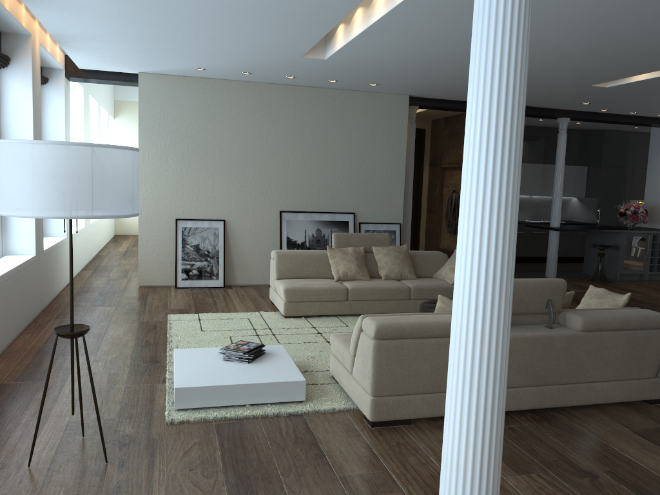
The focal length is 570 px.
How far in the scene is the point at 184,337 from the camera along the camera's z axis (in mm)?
5612

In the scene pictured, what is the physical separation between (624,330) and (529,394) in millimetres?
895

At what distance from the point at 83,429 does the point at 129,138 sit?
41.6 ft

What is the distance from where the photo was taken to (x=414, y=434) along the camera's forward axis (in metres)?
3.66

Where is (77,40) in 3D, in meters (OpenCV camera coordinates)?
(-2.70, -2.22, 6.13)

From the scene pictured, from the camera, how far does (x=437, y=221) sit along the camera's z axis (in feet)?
39.2

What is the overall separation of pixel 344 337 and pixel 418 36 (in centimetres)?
297

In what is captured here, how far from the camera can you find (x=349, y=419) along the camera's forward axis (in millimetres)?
3847

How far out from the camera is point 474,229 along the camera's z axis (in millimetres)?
1629

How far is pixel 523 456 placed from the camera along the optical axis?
11.2 ft

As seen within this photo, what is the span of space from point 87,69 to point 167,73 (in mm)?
1076

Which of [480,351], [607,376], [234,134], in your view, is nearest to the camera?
[480,351]

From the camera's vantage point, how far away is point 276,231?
8631mm

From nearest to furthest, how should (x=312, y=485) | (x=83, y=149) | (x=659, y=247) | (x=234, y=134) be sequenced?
(x=83, y=149), (x=312, y=485), (x=234, y=134), (x=659, y=247)

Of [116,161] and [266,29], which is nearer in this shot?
[116,161]

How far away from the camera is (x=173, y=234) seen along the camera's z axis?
8232mm

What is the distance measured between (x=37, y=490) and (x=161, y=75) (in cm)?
630

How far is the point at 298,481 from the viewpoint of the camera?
9.96 ft

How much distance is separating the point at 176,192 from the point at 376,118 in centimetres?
323

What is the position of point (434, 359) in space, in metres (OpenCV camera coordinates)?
(0.69, 0.74, 3.77)

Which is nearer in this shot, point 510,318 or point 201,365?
point 510,318

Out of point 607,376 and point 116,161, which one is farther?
point 607,376

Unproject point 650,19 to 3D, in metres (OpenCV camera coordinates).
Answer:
(2.61, -1.85, 4.64)
